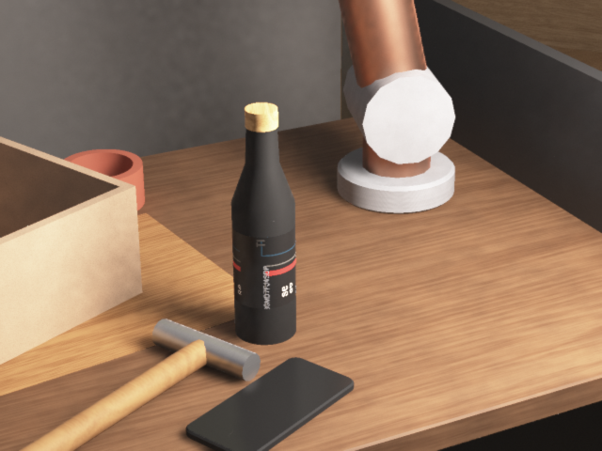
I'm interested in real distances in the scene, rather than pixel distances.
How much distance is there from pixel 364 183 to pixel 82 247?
38.6 cm

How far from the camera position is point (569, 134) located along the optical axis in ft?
5.13

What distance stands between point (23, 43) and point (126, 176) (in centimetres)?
37.8

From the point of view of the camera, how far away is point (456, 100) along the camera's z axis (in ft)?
5.81

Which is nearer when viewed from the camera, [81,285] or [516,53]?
[81,285]

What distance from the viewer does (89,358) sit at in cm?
130.8

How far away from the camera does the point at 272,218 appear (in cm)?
127.2

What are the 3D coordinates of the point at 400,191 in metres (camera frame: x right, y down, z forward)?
(0.113, -0.039, 1.577)

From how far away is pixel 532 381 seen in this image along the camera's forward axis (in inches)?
49.87

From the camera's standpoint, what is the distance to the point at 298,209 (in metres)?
1.61

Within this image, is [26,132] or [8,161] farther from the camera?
[26,132]

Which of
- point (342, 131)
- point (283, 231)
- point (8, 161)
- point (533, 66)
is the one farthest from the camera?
point (342, 131)

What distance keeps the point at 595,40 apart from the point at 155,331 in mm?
3736

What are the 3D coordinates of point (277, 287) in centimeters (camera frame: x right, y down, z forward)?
(-2.2, 5.8, 130.4)

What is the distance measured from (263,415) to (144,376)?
11.5cm

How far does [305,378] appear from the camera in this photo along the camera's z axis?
4.128 ft

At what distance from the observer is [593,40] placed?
479.0 centimetres
